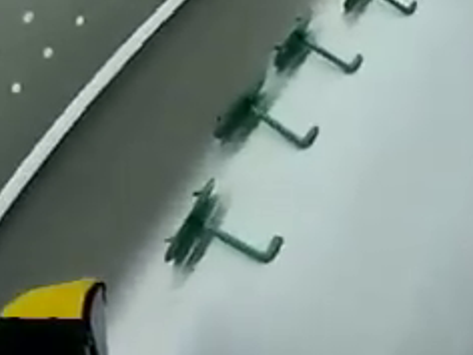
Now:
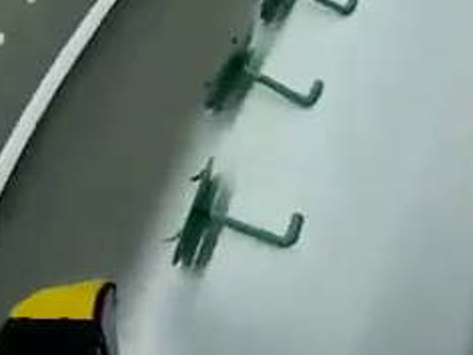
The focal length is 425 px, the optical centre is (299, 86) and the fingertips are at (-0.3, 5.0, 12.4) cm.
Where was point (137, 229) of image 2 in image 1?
[135, 235]
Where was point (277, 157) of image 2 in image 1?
[271, 187]
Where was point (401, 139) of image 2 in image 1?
[385, 183]
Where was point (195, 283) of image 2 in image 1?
[183, 284]
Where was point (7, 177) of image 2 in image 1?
[12, 199]
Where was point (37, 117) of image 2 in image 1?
[48, 149]
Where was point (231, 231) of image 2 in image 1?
[220, 242]
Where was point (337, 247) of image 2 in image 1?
[320, 267]
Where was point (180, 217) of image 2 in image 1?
[177, 222]
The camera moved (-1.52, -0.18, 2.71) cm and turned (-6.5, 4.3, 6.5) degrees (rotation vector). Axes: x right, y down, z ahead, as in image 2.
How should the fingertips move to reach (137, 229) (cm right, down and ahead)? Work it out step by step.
Match in image 1: (135, 235)
Lens distortion: too large to triangulate
Depth ~ 16.1 cm
Right of the camera ~ -6.8 cm
Down from the camera ~ 6.0 cm
From the fingertips = (right, down, depth) - fingertips = (-6.8, 6.0, 16.1) - (-0.3, 5.0, 12.4) = (-6.5, 1.0, 3.7) cm
Between the fingers? no
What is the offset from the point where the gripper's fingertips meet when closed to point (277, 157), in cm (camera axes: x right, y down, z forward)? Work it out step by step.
Match in image 1: (271, 187)
Lens distortion: small
With the camera's turn undone = (271, 187) rotated by (6.5, -4.3, -6.5) degrees = (248, 142)
Disparity in x = 248 - 277 = -29 px
Pixels from centre = 248 - 299 = -51 px
Depth = (focal length * move right - pixels from centre * move ahead) / disparity = (425 * (-1.52) - (-51) * 2.71) / (-29) = (-646 - (-138.21)) / (-29) = -507.79 / (-29) = 17.5 cm
Right of the camera = (x - centre x) * depth / focal length = (277 - 299) * 17.5 / 425 = -0.9 cm
Down from the camera = (y - centre y) * depth / focal length = (157 - 86) * 17.5 / 425 = 2.9 cm
From the fingertips = (right, down, depth) - fingertips = (-0.9, 2.9, 17.5) - (-0.3, 5.0, 12.4) = (-0.6, -2.1, 5.1) cm
Between the fingers? no
